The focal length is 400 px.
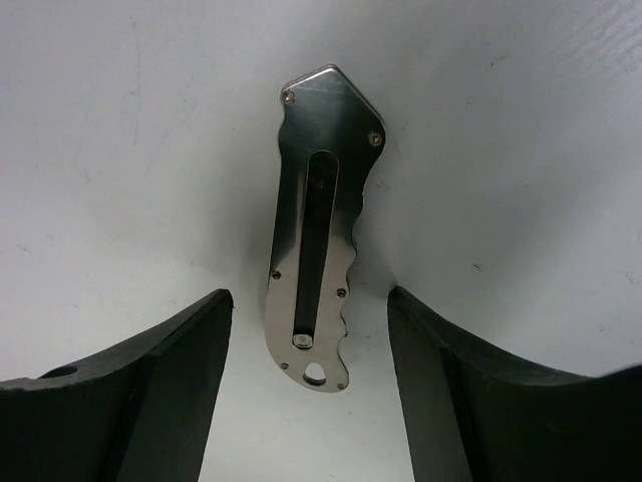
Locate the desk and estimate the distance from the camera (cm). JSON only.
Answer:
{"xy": [120, 121], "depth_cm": 12.3}

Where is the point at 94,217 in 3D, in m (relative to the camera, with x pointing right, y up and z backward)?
(-0.088, 0.010, -0.152)

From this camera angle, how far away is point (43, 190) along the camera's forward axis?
0.148m

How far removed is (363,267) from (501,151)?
60 mm

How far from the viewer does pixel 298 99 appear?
0.350 ft

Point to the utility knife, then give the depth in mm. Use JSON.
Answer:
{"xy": [320, 202], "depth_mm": 124}

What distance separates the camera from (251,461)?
0.283 metres

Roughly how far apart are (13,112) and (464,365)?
153 mm

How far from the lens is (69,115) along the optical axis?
125mm

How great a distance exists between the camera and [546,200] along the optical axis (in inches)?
4.49

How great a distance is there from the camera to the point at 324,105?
0.106m

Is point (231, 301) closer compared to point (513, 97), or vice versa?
point (513, 97)

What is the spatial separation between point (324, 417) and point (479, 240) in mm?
144

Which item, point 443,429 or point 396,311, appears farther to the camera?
point 396,311

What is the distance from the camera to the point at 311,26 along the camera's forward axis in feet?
0.315

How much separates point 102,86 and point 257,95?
1.88 inches

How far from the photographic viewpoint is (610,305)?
134 millimetres

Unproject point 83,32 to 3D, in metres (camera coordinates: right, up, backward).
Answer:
(-0.065, 0.058, -0.107)

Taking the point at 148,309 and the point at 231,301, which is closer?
the point at 231,301
